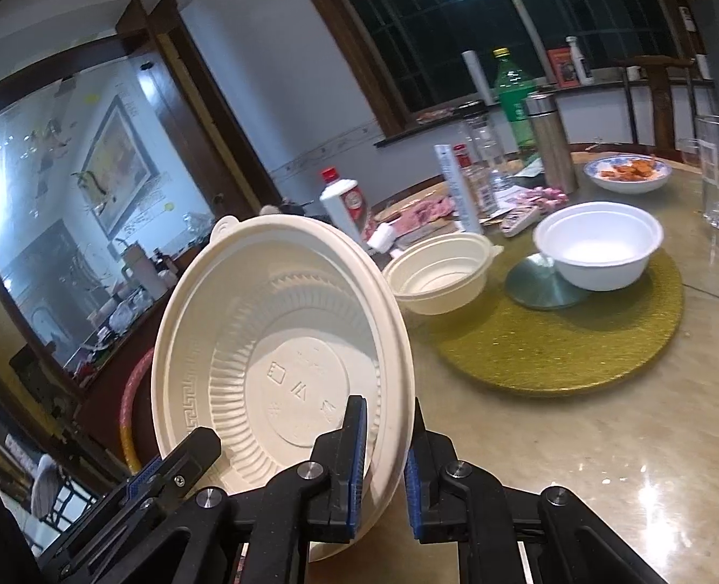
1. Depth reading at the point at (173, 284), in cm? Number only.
129
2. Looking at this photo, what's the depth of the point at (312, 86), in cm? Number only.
164
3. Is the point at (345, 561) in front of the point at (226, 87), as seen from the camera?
Yes
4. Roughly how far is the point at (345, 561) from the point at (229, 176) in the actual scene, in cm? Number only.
180
